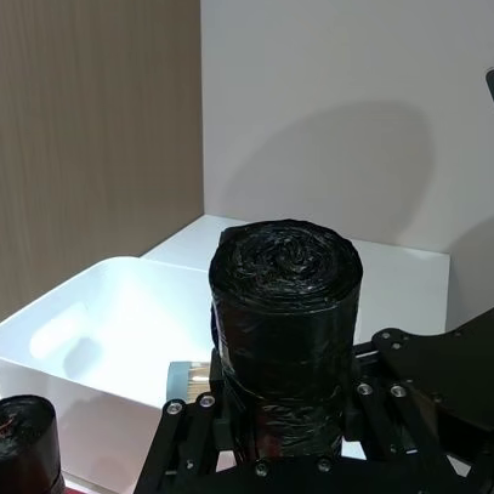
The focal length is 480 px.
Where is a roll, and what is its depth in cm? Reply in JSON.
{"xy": [284, 278], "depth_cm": 13.6}
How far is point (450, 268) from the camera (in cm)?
85.8
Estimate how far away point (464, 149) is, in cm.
79.0
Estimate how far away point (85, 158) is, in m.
0.665
